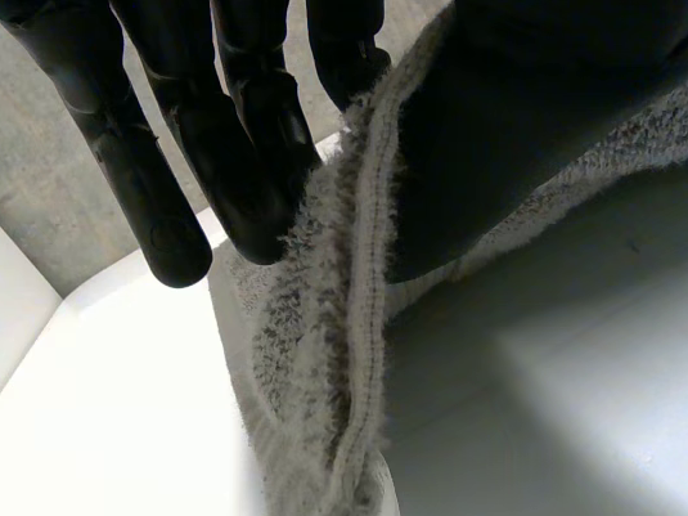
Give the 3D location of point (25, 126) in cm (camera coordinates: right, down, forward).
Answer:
(-37.4, -15.4, 57.7)

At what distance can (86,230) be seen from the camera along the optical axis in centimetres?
63.0

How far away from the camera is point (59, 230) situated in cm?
62.1

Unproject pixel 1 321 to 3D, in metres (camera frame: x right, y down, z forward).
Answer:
(-0.347, 0.064, 0.494)

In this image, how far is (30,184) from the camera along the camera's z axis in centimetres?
59.6

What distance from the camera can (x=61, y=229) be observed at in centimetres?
62.1

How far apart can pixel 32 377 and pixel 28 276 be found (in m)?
0.215

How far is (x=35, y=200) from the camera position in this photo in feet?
1.980

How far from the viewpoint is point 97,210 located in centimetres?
62.6

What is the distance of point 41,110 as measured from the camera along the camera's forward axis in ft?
1.891

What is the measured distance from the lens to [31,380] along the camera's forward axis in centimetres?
42.1

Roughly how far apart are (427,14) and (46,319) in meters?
0.599

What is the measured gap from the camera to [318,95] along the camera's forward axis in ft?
2.137

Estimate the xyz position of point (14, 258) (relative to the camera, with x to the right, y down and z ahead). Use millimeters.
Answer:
(-393, 0, 584)
